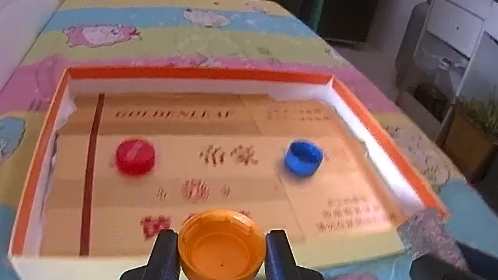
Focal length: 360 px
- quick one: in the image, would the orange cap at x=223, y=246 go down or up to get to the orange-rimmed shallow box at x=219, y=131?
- Up
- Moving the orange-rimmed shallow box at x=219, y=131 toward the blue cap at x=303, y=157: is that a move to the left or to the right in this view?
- Right
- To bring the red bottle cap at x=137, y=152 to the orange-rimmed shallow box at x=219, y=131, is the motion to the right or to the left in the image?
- Right
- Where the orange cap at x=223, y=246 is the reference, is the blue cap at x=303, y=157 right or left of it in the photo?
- Right
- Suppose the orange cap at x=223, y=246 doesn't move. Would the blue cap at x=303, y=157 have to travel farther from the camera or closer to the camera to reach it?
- Closer
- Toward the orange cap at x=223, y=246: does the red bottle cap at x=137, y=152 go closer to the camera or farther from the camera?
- Closer
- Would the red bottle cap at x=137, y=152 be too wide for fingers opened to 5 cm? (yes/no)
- No
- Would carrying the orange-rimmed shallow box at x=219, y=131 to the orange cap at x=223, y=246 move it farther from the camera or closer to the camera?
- Closer
